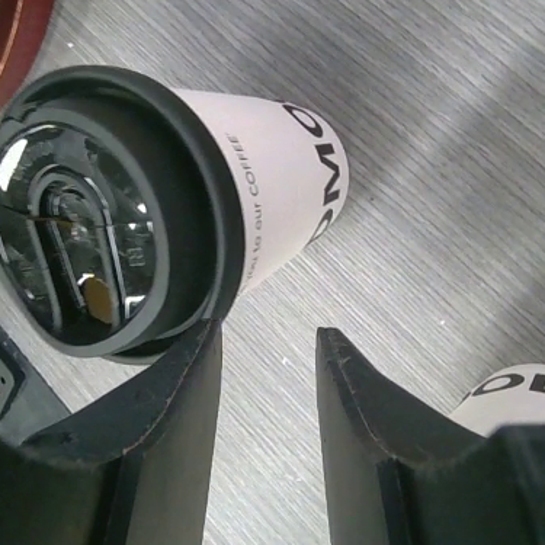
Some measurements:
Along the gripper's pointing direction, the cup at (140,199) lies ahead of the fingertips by 2 cm.
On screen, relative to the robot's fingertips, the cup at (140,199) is higher.
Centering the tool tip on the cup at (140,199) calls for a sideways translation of 3 cm left.
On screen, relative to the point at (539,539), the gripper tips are higher.
